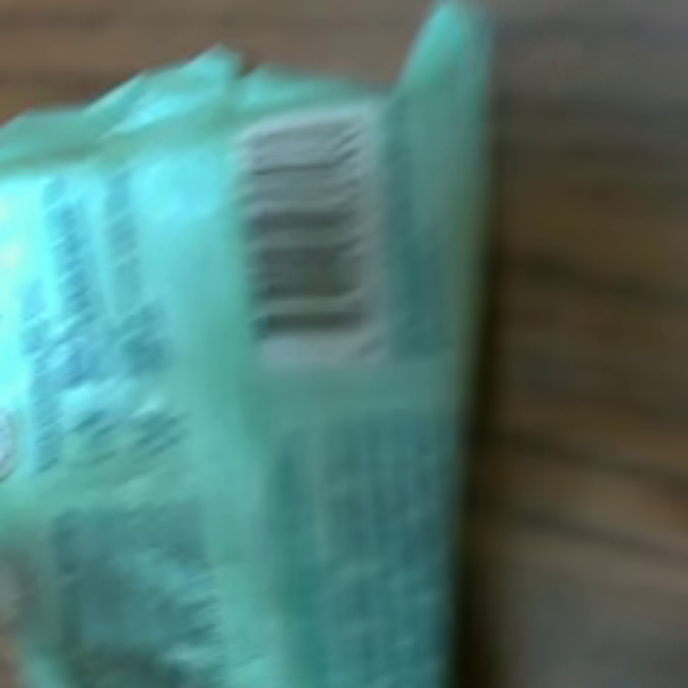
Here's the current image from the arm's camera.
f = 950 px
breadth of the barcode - 14 mm
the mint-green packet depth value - 106 mm
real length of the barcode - 26 mm
